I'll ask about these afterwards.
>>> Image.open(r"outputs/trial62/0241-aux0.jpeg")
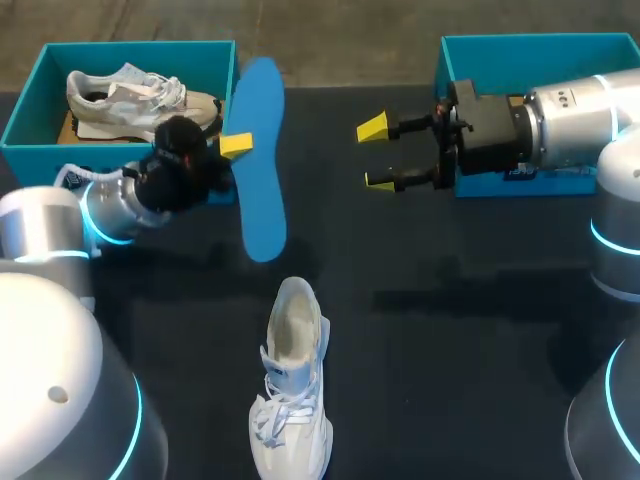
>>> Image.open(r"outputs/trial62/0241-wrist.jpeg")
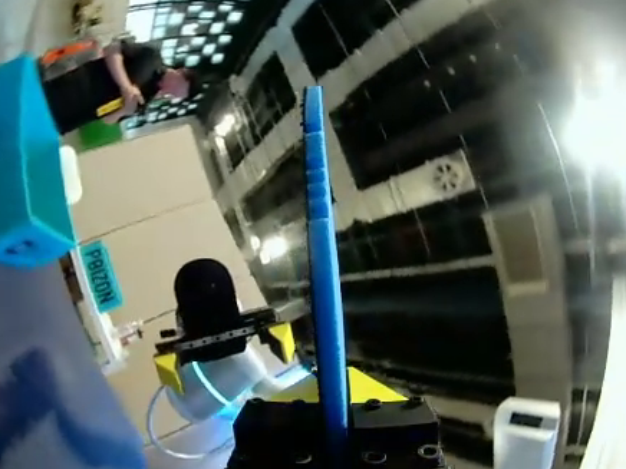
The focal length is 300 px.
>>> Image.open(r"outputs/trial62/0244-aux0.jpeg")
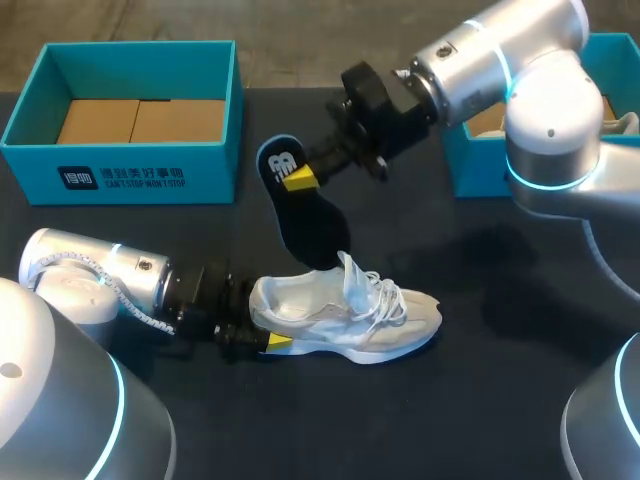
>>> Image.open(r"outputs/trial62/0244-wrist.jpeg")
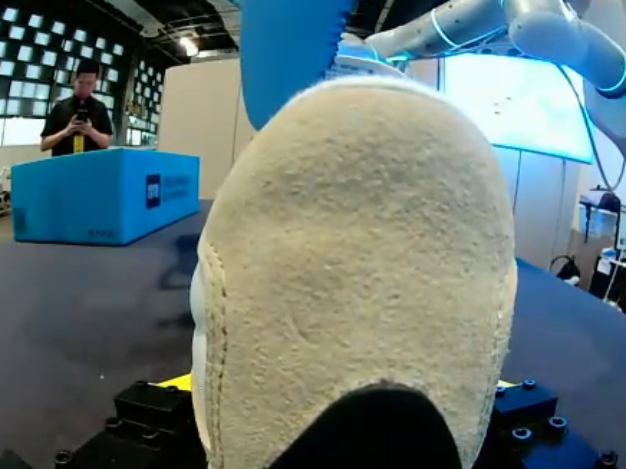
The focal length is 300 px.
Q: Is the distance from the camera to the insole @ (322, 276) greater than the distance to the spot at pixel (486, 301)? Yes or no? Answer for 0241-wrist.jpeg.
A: no
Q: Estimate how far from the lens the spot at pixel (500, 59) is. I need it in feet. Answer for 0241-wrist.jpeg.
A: 7.8
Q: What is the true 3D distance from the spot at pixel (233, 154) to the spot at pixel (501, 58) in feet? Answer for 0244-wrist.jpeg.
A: 7.1
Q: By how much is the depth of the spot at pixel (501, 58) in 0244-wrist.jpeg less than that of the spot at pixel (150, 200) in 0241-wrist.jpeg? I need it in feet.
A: 2.7
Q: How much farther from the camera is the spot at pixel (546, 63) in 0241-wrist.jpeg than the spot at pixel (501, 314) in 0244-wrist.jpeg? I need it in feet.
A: 6.3
